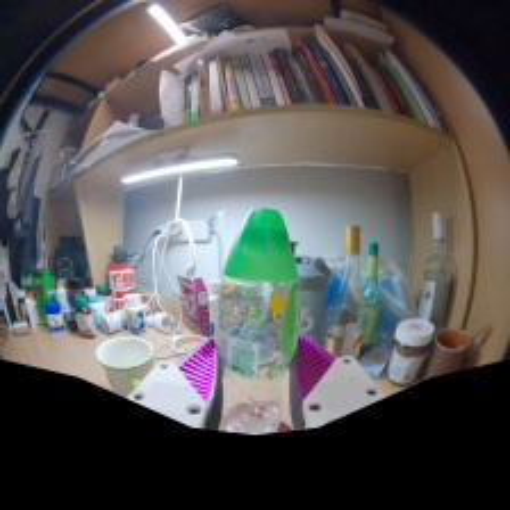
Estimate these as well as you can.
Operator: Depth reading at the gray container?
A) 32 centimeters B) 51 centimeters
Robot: A) 32 centimeters
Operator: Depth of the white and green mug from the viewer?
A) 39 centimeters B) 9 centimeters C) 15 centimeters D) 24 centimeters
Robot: D) 24 centimeters
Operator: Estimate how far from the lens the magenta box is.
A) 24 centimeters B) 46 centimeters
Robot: B) 46 centimeters
